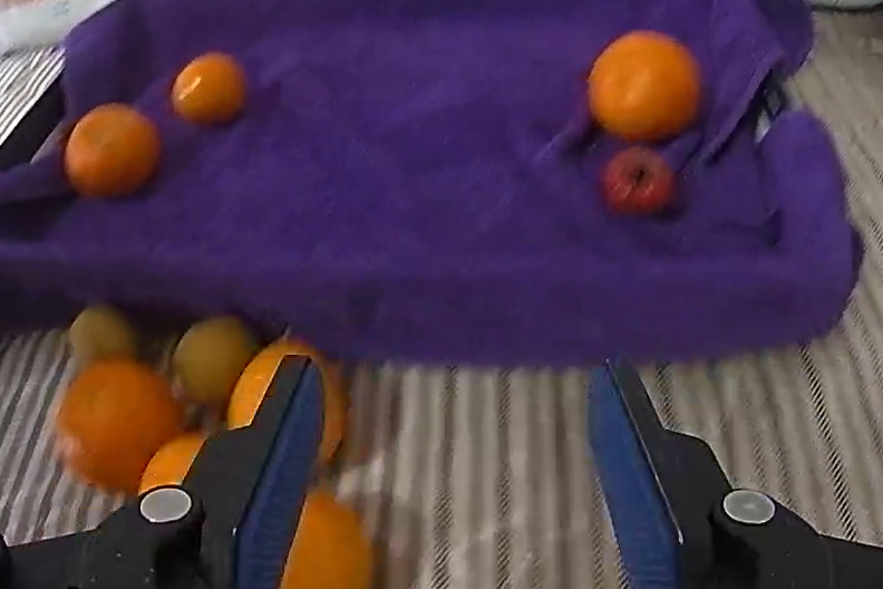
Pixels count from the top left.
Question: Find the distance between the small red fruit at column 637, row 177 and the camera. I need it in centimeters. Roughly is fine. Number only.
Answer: 22

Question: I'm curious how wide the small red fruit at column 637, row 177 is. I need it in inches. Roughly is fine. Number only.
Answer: 1

